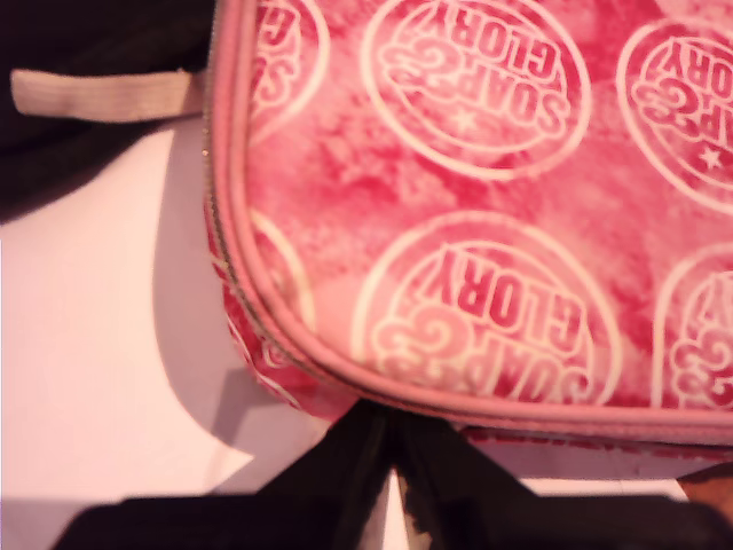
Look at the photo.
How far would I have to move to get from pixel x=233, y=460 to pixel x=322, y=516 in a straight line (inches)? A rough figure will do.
5
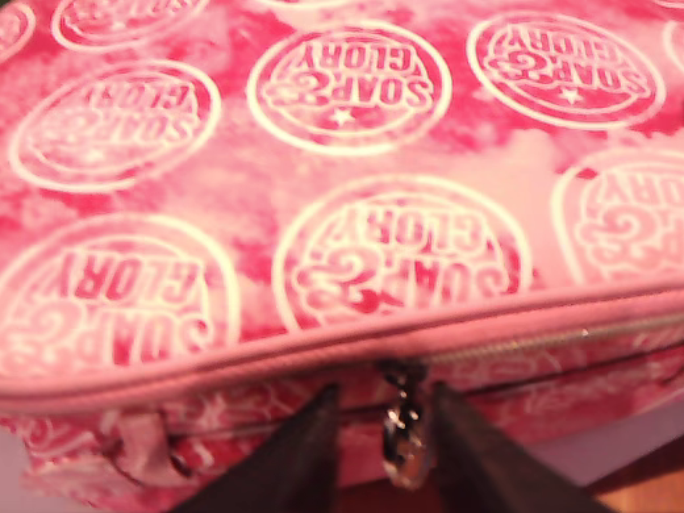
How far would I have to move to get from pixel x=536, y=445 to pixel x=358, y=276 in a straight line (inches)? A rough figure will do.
4
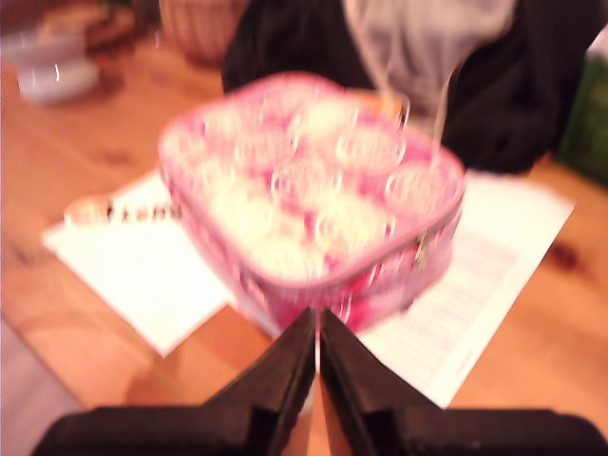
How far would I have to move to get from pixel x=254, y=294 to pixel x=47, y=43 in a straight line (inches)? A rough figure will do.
22
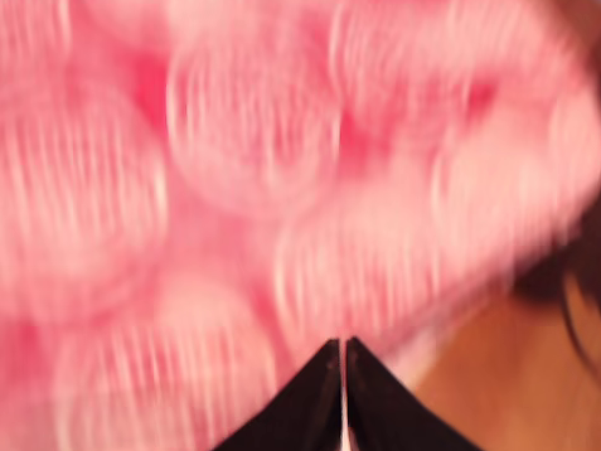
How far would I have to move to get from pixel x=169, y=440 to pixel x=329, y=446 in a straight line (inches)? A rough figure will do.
4
